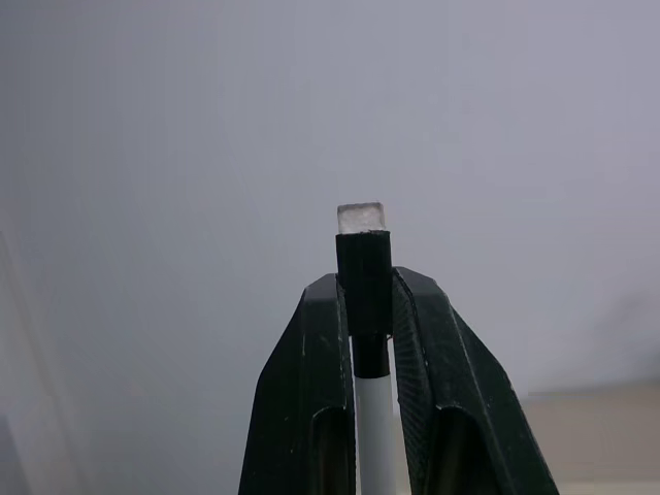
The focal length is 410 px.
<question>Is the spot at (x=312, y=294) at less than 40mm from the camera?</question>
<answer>No</answer>
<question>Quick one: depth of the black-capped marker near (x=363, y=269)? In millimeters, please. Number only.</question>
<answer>98</answer>
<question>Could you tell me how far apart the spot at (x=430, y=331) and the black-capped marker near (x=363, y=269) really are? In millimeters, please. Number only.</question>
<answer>31</answer>
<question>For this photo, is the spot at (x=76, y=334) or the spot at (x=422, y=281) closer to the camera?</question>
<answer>spot at (x=422, y=281)</answer>
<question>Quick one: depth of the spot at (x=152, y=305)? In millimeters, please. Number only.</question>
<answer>774</answer>
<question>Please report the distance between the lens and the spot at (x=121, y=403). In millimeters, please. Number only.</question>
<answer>841</answer>
